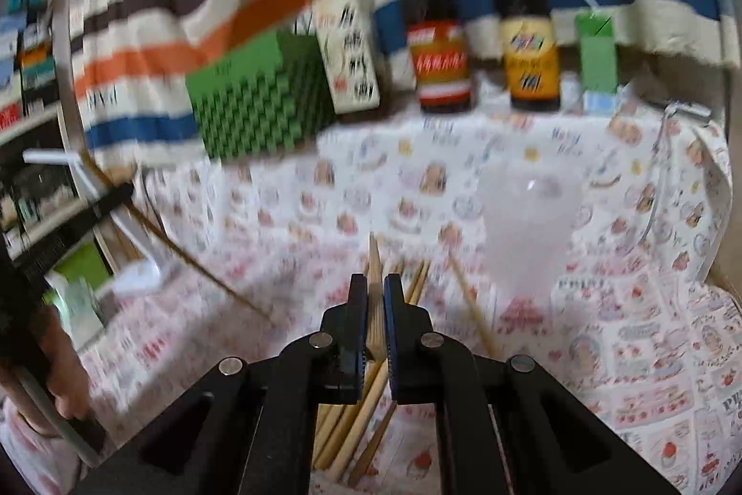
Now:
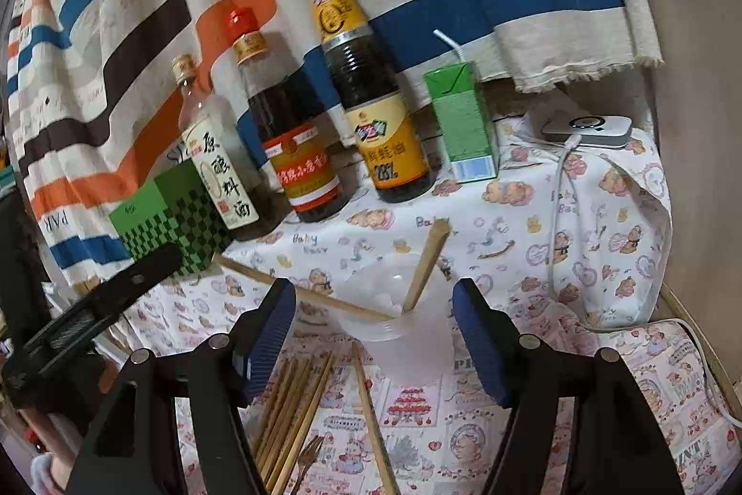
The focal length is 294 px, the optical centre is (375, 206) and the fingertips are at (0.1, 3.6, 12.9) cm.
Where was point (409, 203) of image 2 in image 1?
[546, 116]
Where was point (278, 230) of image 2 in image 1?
[399, 117]
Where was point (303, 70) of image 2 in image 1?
out of view
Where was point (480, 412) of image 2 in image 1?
[591, 326]
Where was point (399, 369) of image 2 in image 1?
[511, 277]
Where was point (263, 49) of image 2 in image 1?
out of view
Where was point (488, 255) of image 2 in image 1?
[598, 184]
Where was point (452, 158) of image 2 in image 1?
[585, 88]
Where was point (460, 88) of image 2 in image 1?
[605, 33]
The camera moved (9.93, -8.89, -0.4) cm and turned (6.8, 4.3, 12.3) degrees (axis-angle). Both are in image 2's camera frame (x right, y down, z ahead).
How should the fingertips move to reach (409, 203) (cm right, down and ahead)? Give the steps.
In image 1: (546, 116)
Lens distortion: too large to triangulate
Depth ~ 27.1 cm
Right of the camera = (x - centre x) * depth / focal length = (409 - 375) * 27.1 / 294 = 3.1 cm
Down from the camera = (y - centre y) * depth / focal length = (203 - 206) * 27.1 / 294 = -0.3 cm
From the fingertips = (right, down, depth) - fingertips = (3.1, -0.3, 27.1) - (0.1, 3.6, 12.9) = (3.0, -3.9, 14.2) cm
Between the fingers? no
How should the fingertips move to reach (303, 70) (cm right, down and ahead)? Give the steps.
In image 1: out of view, so can't triangulate
Depth ~ 28.7 cm
Right of the camera ~ -7.8 cm
Down from the camera ~ -14.8 cm
From the fingertips = (right, down, depth) - fingertips = (-7.8, -14.8, 28.7) - (0.1, 3.6, 12.9) = (-7.9, -18.4, 15.8) cm
Between the fingers? no
